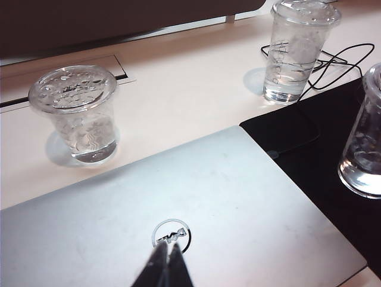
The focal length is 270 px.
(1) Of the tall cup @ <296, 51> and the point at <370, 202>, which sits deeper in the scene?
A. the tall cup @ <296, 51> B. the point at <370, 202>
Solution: A
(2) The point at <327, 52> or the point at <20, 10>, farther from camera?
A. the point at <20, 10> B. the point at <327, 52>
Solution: B
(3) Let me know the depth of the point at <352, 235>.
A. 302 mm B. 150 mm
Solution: A
